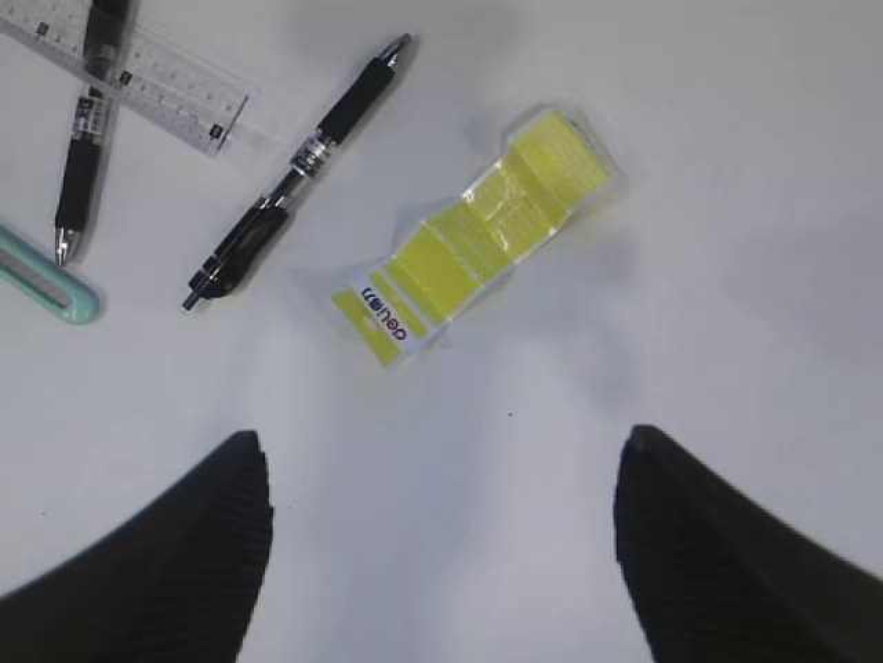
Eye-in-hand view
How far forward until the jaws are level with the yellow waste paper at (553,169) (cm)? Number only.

15.5

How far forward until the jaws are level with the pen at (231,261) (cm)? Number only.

16.8

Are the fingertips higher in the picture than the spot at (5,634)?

yes

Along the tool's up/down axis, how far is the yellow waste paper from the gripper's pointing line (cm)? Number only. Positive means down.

-1.4

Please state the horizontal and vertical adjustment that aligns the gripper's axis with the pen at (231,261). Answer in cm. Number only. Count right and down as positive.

(-8.3, +2.7)

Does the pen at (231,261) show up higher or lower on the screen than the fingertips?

higher

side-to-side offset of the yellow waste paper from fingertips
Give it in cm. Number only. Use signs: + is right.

+4.7

